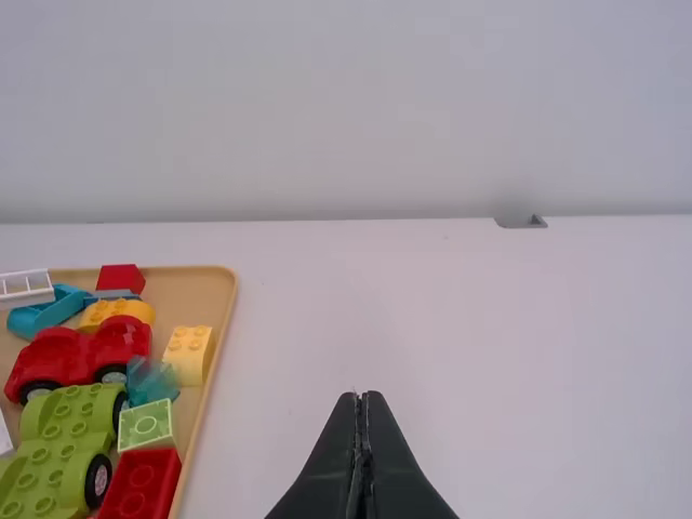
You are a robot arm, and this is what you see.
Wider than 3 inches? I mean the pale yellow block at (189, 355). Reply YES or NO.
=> NO
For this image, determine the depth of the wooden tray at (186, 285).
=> Roughly 43.7 centimetres.
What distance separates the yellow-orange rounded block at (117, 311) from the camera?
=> 36.7 centimetres or so.
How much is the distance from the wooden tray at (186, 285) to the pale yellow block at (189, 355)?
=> Looks like 12.5 centimetres.
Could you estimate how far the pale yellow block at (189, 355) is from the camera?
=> It's about 33.0 centimetres away.
